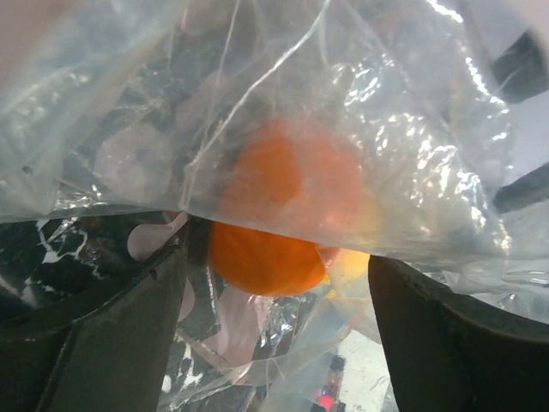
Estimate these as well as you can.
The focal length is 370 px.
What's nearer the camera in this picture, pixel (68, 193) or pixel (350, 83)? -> Pixel (68, 193)
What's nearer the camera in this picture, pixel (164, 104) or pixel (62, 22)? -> Pixel (62, 22)
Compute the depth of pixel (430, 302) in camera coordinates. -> 88 mm
